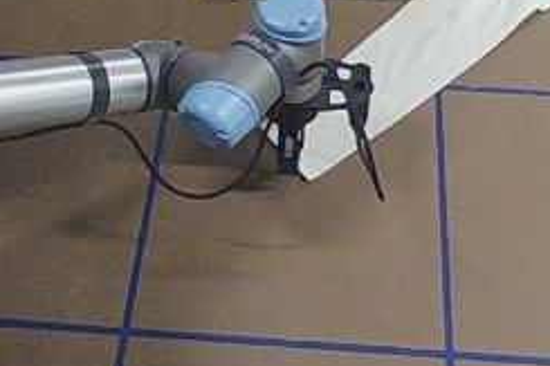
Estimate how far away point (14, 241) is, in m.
1.090
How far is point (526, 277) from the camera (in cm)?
106.3
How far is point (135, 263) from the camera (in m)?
1.071
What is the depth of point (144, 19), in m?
1.308
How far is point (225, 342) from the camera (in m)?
1.012
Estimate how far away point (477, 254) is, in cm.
108.4
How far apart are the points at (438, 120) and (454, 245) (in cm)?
19.8
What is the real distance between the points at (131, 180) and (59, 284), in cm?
16.9
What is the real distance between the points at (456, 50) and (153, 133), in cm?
47.5
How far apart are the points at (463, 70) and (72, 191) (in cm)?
59.8
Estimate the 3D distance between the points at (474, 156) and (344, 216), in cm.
20.9
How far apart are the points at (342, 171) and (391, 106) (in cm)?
13.4
